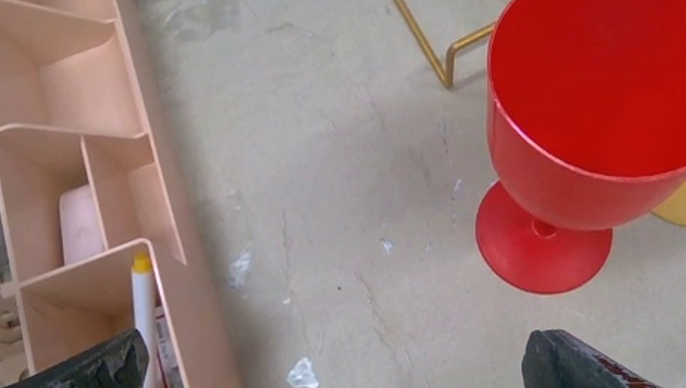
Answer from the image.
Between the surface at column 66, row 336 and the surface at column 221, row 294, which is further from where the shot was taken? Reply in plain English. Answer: The surface at column 221, row 294 is deeper.
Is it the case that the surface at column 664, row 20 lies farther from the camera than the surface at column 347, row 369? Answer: no
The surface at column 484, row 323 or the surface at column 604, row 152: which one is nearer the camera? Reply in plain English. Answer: It's the surface at column 604, row 152.
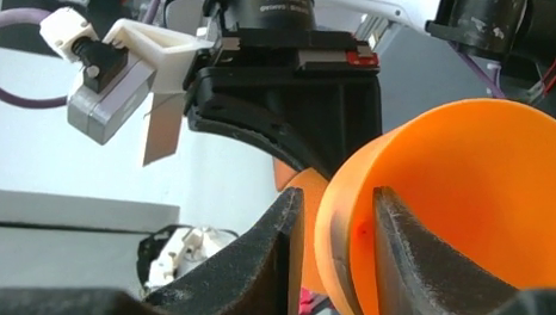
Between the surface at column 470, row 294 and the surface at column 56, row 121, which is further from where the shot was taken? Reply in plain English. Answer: The surface at column 56, row 121 is deeper.
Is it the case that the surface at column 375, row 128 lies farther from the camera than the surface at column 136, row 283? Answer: no
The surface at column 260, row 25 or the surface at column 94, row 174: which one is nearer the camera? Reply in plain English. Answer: It's the surface at column 260, row 25.
